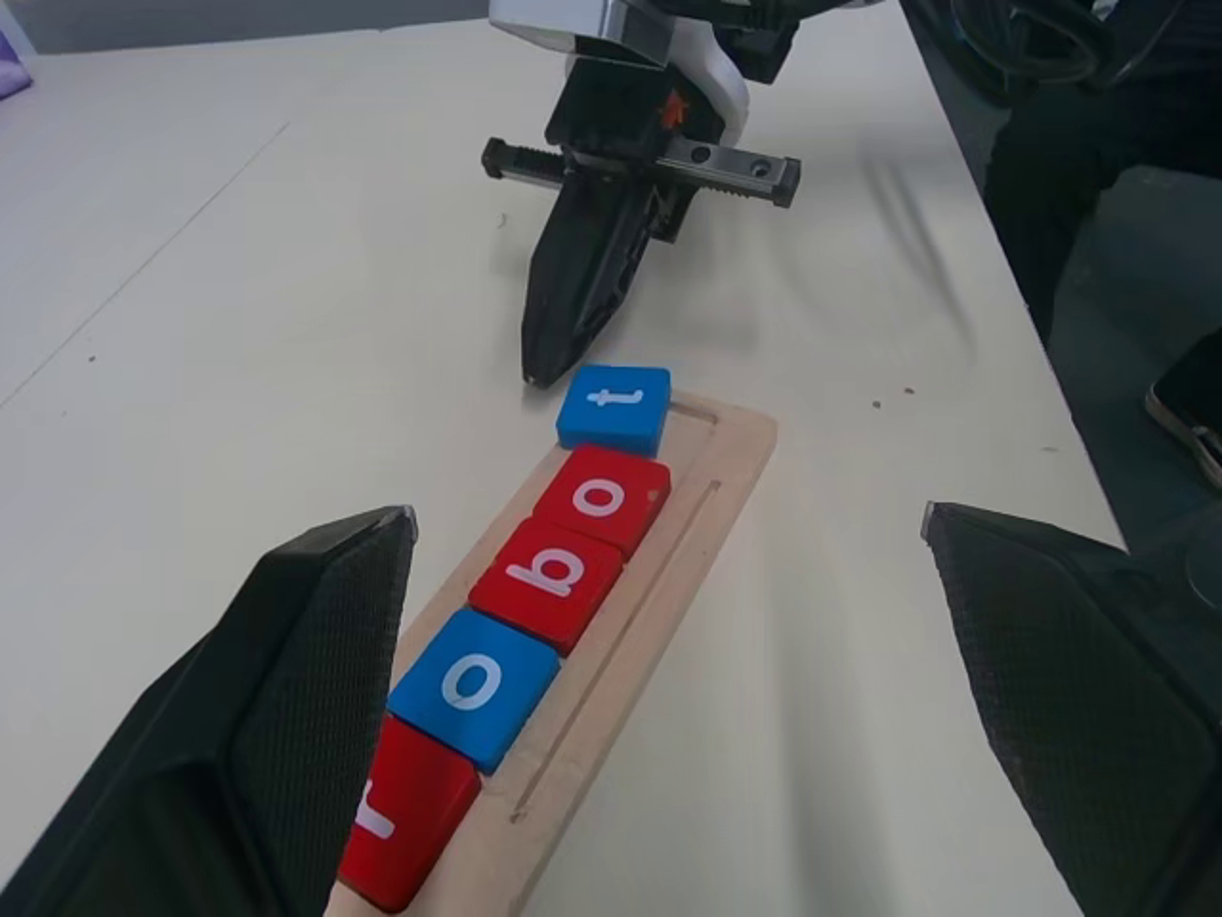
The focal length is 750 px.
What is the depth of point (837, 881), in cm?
15.9
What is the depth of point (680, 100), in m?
0.240
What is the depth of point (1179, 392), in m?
0.982
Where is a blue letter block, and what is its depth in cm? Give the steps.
Pixel: (472, 688)
Edge pixels: (437, 740), (509, 627)
Span in pixels = sqrt((509 - 437)^2 + (740 - 627)^2) = 134 px
Real span: about 3.3 cm
Distance = focal length * real span / span in pixels = 750 * 3.3 / 134 = 18.5 cm
